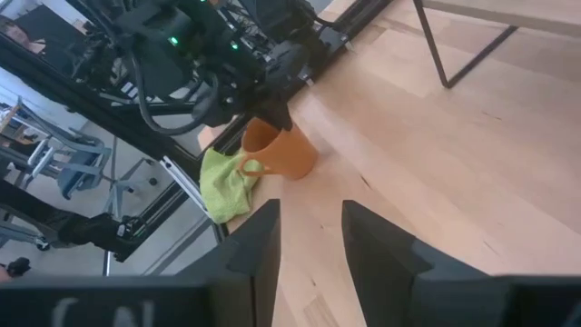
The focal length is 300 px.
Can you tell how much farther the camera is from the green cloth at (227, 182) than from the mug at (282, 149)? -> About 10.6 cm further away.
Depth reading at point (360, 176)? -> Somewhere near 42.9 cm.
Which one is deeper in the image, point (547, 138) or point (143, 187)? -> Point (143, 187) is the farther one.
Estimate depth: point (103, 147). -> That's 250.8 cm.
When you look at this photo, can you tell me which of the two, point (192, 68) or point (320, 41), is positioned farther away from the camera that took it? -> Point (320, 41), by depth.
